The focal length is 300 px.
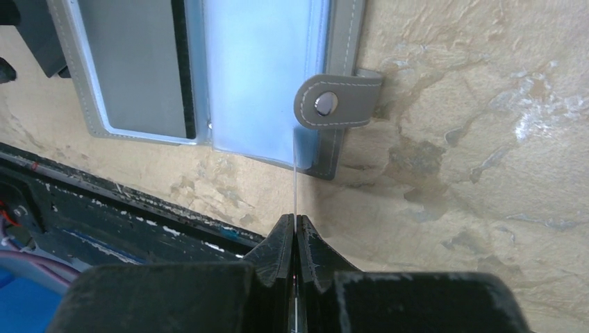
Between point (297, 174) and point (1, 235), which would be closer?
point (297, 174)

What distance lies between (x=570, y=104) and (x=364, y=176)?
88 mm

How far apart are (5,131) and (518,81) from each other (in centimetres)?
42.6

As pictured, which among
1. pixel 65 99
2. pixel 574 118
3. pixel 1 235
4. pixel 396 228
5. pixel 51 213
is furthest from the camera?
pixel 1 235

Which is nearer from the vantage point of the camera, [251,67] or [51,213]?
[251,67]

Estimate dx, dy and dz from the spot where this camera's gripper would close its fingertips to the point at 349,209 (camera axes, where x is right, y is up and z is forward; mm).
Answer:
(31, 3, 28)

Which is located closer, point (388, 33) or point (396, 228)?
point (388, 33)

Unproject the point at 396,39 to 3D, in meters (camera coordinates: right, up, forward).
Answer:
(0.040, 0.055, 0.124)

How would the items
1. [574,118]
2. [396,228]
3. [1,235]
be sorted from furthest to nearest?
[1,235] → [396,228] → [574,118]

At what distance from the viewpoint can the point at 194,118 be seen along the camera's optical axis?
0.17 meters

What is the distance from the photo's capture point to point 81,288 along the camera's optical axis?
0.03 meters

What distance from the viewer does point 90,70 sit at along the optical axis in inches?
6.33

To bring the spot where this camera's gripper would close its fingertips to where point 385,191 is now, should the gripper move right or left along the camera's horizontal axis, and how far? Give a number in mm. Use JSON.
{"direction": "right", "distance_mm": 48}

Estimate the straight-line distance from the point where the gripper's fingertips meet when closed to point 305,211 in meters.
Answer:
0.04

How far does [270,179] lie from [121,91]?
97 millimetres

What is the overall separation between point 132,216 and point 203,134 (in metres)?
0.15

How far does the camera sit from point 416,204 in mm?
157

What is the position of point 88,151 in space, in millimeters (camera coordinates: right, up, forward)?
(-183, 17, 259)

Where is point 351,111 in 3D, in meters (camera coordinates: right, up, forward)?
(0.021, 0.024, 0.124)

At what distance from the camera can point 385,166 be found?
0.504ft

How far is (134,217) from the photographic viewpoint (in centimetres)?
27.3

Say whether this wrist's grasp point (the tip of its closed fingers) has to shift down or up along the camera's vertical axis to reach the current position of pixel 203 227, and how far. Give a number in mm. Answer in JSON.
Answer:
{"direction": "down", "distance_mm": 20}

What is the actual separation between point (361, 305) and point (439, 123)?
0.12 meters

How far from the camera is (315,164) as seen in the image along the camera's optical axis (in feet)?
0.53

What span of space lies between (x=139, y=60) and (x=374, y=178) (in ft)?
0.45

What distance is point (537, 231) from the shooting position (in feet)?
0.46

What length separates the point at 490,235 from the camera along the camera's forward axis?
0.15 metres
